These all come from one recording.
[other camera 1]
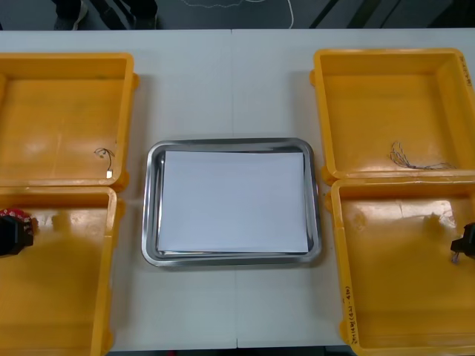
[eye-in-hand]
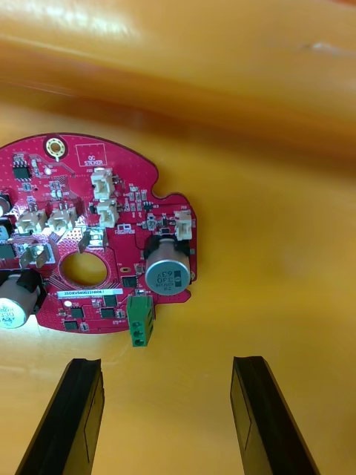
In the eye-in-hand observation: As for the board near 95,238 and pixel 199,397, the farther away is pixel 199,397.
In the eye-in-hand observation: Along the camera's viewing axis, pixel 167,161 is 11 centimetres out.
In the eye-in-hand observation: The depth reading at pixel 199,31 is 10 centimetres.
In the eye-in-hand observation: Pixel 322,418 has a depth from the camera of 16 centimetres.
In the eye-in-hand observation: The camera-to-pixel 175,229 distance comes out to 11 centimetres.
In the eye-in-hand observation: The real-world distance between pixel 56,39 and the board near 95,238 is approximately 7 centimetres.
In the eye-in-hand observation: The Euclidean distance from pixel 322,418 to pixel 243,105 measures 17 centimetres.
